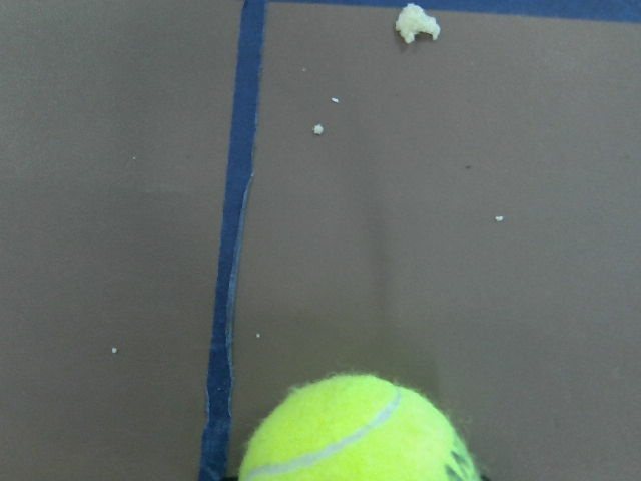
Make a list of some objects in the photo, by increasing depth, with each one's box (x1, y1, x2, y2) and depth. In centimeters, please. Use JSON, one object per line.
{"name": "blue tape", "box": [198, 0, 266, 481], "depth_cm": 17.0}
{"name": "white crumb", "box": [396, 3, 441, 44], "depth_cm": 18.1}

